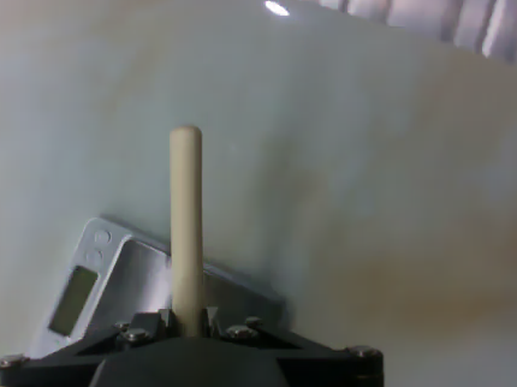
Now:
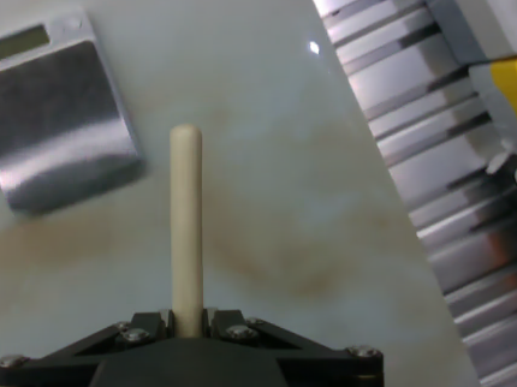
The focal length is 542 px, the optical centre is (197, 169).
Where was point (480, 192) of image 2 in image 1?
out of view
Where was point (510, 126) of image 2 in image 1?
out of view
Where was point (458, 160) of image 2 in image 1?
out of view
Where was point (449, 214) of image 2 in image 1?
out of view
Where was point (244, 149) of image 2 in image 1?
[329, 240]
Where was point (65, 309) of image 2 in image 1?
out of view
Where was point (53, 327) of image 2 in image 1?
out of view
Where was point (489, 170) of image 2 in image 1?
out of view
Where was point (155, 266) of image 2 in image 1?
out of view
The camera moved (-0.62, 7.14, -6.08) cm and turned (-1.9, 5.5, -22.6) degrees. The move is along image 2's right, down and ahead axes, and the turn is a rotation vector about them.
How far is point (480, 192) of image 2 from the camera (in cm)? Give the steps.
Same point in image 1: out of view, so can't triangulate
Depth by eye: about 42.8 cm
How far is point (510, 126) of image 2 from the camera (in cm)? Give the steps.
Same point in image 1: out of view, so can't triangulate
Depth by eye: about 39.8 cm
